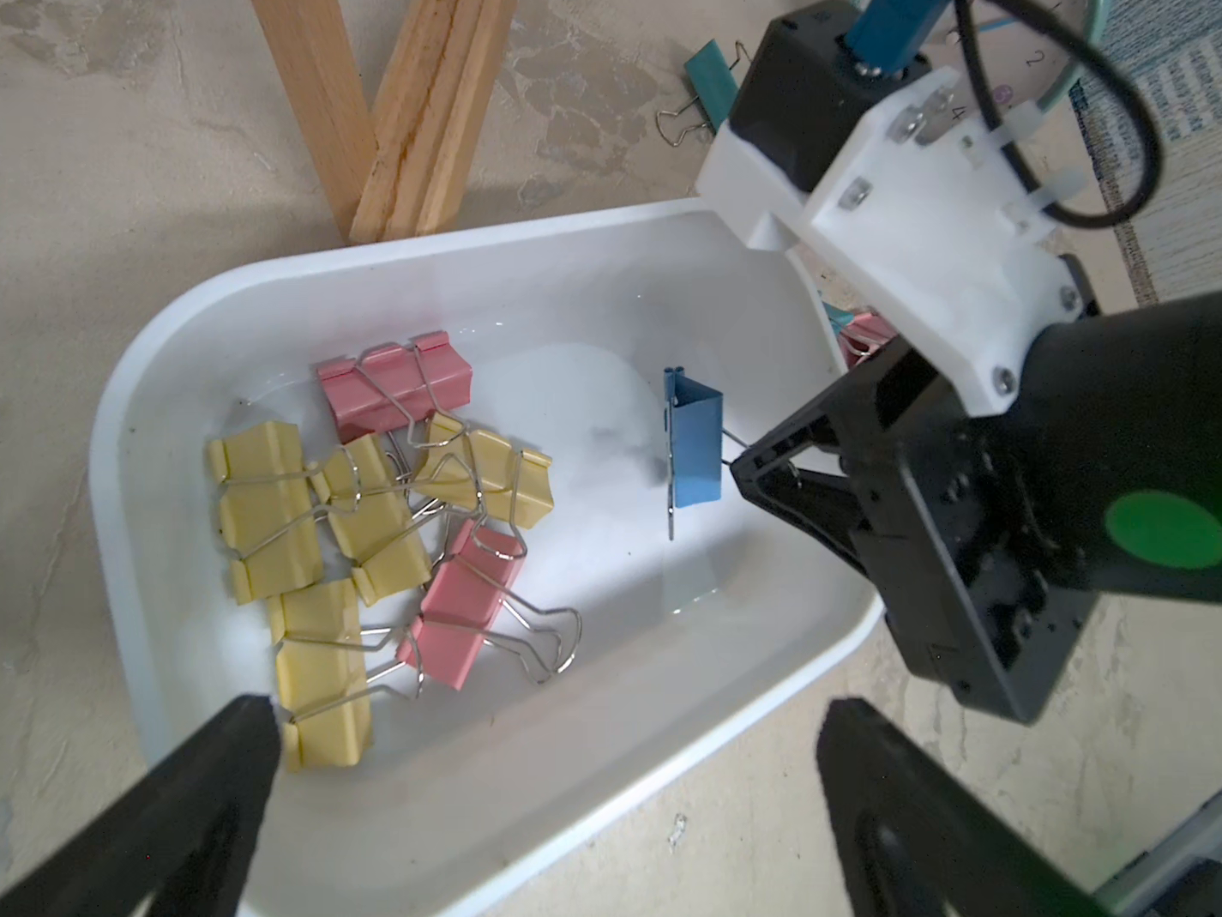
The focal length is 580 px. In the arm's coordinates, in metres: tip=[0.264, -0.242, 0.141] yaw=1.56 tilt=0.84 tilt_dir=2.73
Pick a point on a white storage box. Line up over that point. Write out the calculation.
White storage box: pixel (605, 594)
Going straight down, the gripper lands at: (421, 651)
Error right in the image ≈ 0.076 m
Error up in the image ≈ 0.017 m
Image right, in the arm's axes = (cos(yaw), sin(yaw)) = (cos(1.56), sin(1.56)) = (0.011, 1.000)
Image up, in the arm's axes = (-sin(yaw), cos(yaw)) = (-1.000, 0.011)
Move = error right * image right + error up * image up = 0.076 * (0.011, 1.000) + 0.017 * (-1.000, 0.011) = (-0.016, 0.076) m
Target = tip + move = (0.264, -0.242) + (-0.016, 0.076) = (0.248, -0.166) m
Distance to move = sqrt((-0.016)^2 + 0.076^2) = 0.078 m
Lined up to begin with (within 0.02 m)? 0.078 >= 0.02, so no
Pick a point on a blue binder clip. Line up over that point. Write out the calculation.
Blue binder clip: pixel (695, 449)
Going straight down, the gripper lands at: (421, 651)
Error right in the image ≈ 0.111 m
Error up in the image ≈ 0.072 m
Image right, in the arm's axes = (cos(yaw), sin(yaw)) = (cos(1.56), sin(1.56)) = (0.011, 1.000)
Image up, in the arm's axes = (-sin(yaw), cos(yaw)) = (-1.000, 0.011)
Move = error right * image right + error up * image up = 0.111 * (0.011, 1.000) + 0.072 * (-1.000, 0.011) = (-0.071, 0.112) m
Target = tip + move = (0.264, -0.242) + (-0.071, 0.112) = (0.193, -0.130) m
Distance to move = sqrt((-0.071)^2 + 0.112^2) = 0.133 m
Lined up to begin with (within 0.02 m)? 0.133 >= 0.02, so no
